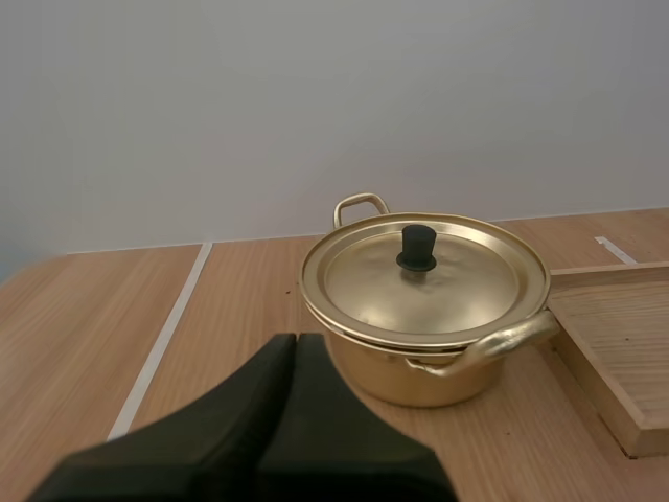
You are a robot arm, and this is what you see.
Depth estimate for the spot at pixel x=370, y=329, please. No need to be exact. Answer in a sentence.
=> The estimated depth of the spot at pixel x=370, y=329 from the camera is 9 inches.
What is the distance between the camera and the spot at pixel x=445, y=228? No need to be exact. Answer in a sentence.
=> The estimated depth of the spot at pixel x=445, y=228 from the camera is 13 inches.
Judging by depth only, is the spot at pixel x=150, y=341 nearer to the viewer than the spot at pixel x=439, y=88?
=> Yep
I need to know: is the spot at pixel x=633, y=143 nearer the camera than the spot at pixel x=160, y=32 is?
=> Nope
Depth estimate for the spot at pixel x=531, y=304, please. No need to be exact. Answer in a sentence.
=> The spot at pixel x=531, y=304 appears at a camera distance of 9 inches.
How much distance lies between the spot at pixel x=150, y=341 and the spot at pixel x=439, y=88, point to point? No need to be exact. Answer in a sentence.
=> The spot at pixel x=439, y=88 lies at a distance from the spot at pixel x=150, y=341 of about 14 inches.
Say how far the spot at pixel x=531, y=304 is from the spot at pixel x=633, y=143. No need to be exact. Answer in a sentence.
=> Going straight from the spot at pixel x=531, y=304 to the spot at pixel x=633, y=143 covers 14 inches.
